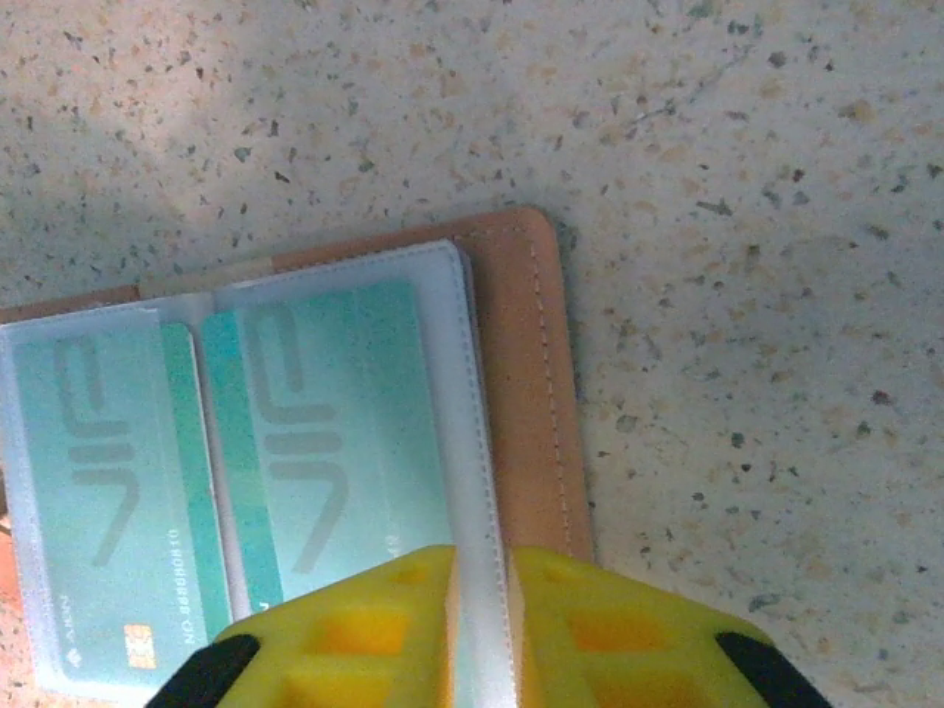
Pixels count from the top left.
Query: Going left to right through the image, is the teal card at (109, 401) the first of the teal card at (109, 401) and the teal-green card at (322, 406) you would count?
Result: Yes
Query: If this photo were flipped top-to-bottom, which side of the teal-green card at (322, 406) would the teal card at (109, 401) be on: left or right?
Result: Left
